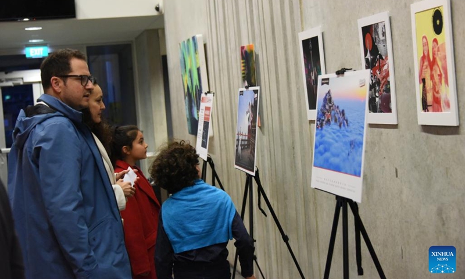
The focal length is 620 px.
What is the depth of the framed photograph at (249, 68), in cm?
494.5
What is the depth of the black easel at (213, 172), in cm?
520.3
